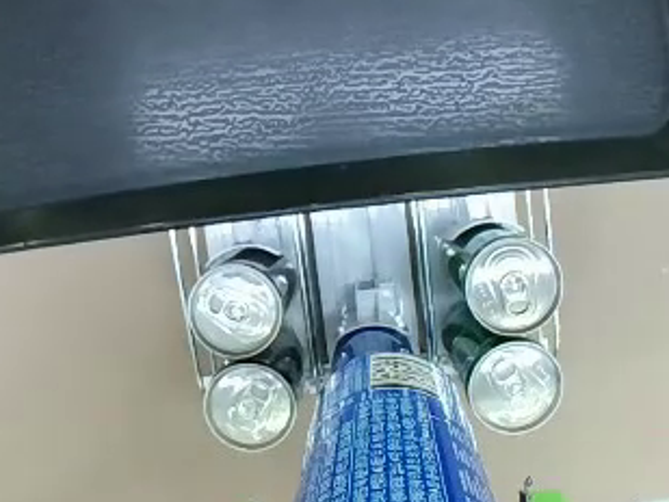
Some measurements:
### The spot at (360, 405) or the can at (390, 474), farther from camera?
spot at (360, 405)

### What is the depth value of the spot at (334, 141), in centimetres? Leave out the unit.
34.6

